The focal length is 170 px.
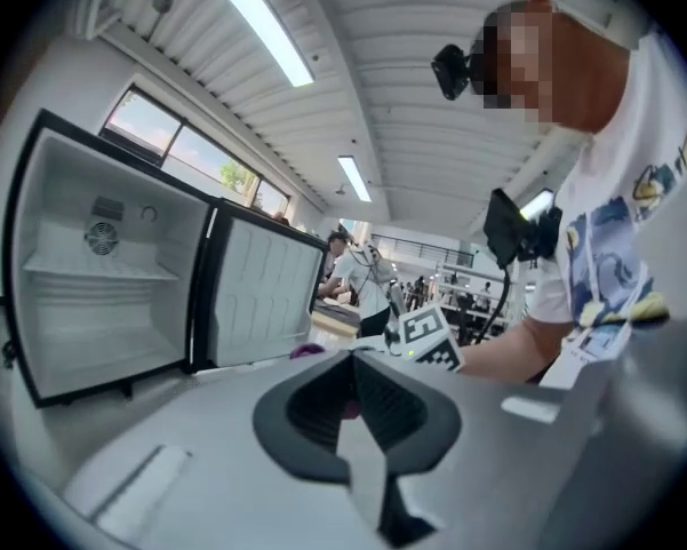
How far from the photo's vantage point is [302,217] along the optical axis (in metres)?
3.696

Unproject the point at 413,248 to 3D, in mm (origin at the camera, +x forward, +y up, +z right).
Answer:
(3826, 612, 1634)

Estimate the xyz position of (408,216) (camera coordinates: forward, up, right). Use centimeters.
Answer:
(374.2, 136.1, 152.4)

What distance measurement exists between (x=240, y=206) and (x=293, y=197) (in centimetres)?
359.8

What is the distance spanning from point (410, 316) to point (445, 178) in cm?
272.8

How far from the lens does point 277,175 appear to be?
2837mm

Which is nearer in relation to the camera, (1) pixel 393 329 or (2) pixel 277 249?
(1) pixel 393 329

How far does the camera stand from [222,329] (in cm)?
36.0

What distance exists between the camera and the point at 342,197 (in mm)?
3742

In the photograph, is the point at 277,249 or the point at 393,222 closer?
the point at 277,249

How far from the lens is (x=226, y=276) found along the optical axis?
35.5 centimetres

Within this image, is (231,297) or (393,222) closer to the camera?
(231,297)

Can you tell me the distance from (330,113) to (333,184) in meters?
1.749

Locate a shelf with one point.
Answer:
[95, 273]

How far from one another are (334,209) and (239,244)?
3992mm

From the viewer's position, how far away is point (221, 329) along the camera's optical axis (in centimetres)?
35.8

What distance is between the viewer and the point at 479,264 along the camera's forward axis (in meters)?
3.202

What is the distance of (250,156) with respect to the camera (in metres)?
2.206
